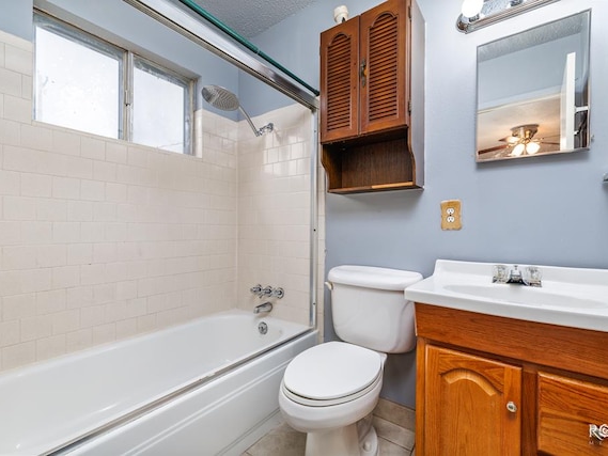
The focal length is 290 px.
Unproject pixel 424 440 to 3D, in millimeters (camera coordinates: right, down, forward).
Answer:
(431, 759, 1042)

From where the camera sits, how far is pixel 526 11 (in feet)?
4.07

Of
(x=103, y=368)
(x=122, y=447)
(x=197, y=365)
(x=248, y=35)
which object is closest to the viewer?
(x=122, y=447)

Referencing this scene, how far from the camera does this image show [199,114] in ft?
6.79

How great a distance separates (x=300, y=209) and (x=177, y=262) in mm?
882

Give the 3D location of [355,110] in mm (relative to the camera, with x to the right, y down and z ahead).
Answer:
(256, -586, 1454)

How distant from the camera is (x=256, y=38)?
221cm

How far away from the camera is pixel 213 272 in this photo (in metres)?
2.13

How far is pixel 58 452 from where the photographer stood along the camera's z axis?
2.81 ft

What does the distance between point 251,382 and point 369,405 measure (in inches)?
23.1

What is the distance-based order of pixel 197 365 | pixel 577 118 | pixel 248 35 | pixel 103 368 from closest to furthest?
pixel 577 118
pixel 103 368
pixel 197 365
pixel 248 35

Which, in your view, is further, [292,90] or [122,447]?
[292,90]

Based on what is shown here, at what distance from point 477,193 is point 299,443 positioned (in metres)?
1.47

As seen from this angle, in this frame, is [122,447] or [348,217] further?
[348,217]

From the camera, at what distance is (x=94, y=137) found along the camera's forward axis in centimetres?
155

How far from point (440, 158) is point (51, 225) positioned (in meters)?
1.92

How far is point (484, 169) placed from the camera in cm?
133

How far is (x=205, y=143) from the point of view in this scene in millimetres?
2075

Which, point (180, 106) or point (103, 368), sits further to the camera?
point (180, 106)

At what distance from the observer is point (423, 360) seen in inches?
41.3

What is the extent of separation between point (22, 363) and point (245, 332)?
1.13 metres

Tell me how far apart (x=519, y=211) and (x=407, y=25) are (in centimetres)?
96

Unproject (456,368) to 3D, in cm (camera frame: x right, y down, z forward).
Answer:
(51, 47, 98)
